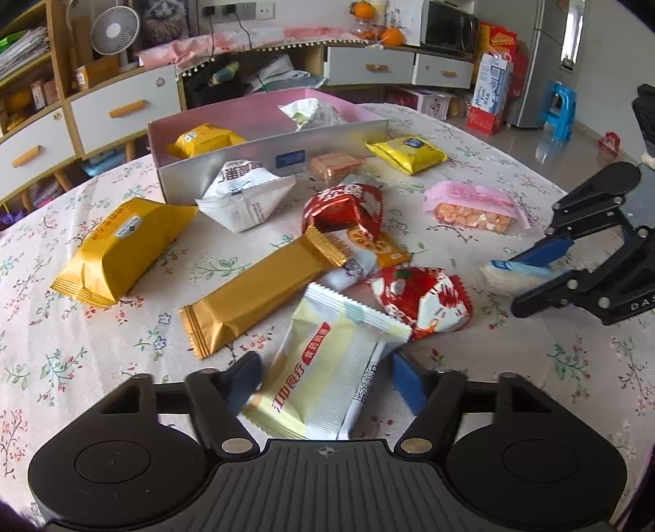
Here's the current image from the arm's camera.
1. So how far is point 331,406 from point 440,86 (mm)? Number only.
1672
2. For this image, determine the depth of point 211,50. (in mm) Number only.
725
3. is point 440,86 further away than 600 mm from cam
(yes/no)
yes
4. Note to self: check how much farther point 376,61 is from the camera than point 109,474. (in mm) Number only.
982
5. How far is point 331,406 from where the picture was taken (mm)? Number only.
131
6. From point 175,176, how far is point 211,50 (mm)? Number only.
865
